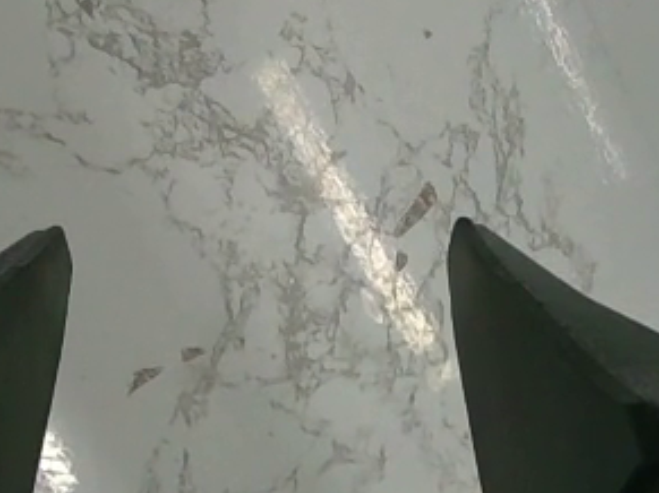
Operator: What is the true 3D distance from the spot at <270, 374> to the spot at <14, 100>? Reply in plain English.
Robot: The distance from the spot at <270, 374> to the spot at <14, 100> is 143 mm.
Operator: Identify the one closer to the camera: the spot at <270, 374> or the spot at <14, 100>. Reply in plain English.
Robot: Weighing the spot at <270, 374> against the spot at <14, 100> for camera distance, the nearer is the spot at <14, 100>.
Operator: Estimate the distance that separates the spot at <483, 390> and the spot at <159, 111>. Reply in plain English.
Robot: The distance from the spot at <483, 390> to the spot at <159, 111> is 214 mm.
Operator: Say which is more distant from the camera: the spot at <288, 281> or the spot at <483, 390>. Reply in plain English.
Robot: Comparing how far the spot at <288, 281> and the spot at <483, 390> are from the camera, the farther is the spot at <288, 281>.
